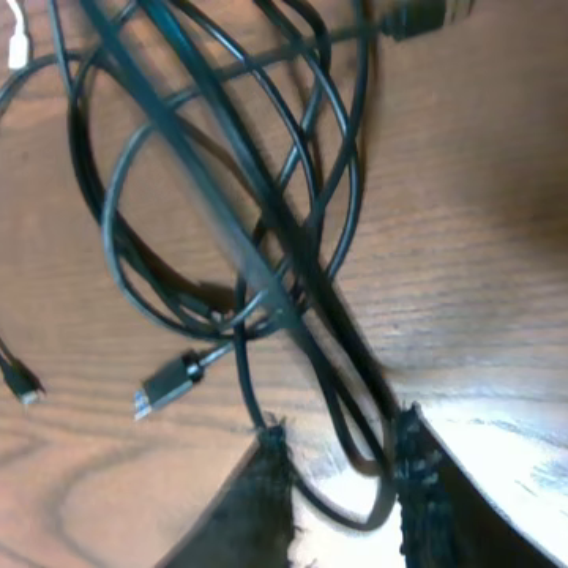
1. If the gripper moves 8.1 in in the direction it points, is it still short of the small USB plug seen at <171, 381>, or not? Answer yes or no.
no
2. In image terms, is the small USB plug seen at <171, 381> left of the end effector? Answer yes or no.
yes
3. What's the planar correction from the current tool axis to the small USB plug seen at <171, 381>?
left 2.9 in / down 2.9 in
